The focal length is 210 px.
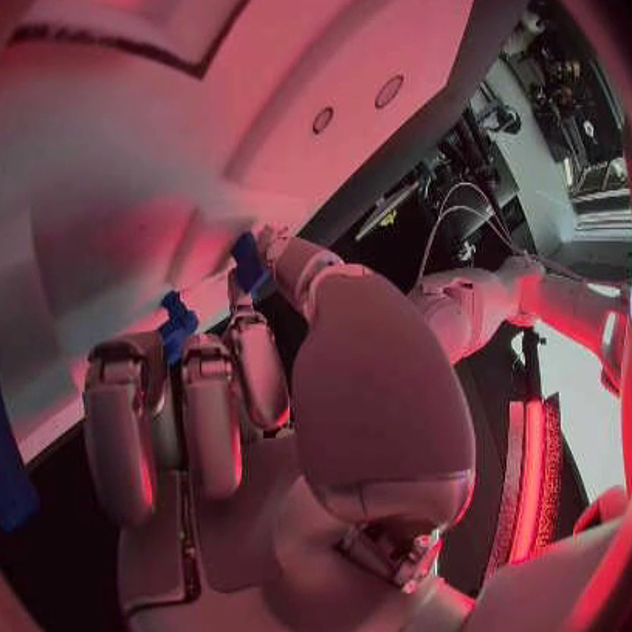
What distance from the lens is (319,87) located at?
66 millimetres

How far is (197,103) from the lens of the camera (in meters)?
0.042

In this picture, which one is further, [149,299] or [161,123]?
[149,299]

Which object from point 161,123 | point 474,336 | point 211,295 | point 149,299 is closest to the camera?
point 161,123

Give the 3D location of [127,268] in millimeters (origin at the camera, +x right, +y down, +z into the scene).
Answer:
(-85, -17, 69)

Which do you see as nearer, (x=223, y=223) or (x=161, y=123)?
(x=161, y=123)

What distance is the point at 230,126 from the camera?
0.059 m

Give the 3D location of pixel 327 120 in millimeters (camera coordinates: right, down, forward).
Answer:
(8, -81, 90)

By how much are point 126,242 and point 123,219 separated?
0.46 inches

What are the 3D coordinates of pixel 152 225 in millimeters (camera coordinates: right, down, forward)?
(-66, -30, 66)

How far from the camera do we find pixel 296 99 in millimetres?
64

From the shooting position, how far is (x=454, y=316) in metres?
0.239

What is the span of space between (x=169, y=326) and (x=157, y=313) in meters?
0.024

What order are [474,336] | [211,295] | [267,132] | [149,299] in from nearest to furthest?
[267,132], [149,299], [211,295], [474,336]

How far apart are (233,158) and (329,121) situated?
54mm

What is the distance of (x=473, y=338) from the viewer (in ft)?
0.884

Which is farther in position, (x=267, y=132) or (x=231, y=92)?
(x=267, y=132)

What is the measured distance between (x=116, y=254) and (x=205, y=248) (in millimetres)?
54

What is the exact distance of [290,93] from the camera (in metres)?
0.061

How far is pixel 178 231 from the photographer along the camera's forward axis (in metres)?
0.083

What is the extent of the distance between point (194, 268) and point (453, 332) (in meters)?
0.285

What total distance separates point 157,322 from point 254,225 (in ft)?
0.335

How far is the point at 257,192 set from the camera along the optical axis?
10.5 centimetres
